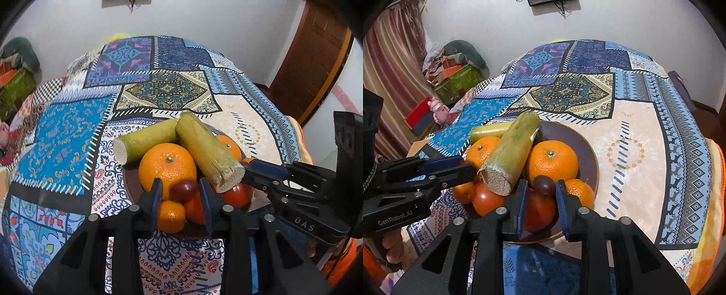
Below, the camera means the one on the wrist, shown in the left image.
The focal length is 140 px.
i need the depth for the patchwork cloth located at column 67, row 148
0.17 m
Work out how far the small dark red fruit located at column 184, row 190 is from the camera's viewpoint.
0.13 m
Which is at less depth: the point at column 160, row 219 or the point at column 275, row 69?
The point at column 160, row 219
Checking: how far is the point at column 65, row 136 from my camera right now?
0.19 m
How much distance separates the camera from the brown plate located at column 128, row 181?
0.15 m
Compared with the point at column 213, row 95, is the point at column 158, row 241 closer to the camera? True or false?
True
How far away from the viewer does the point at column 159, row 148 sit?
0.15 m
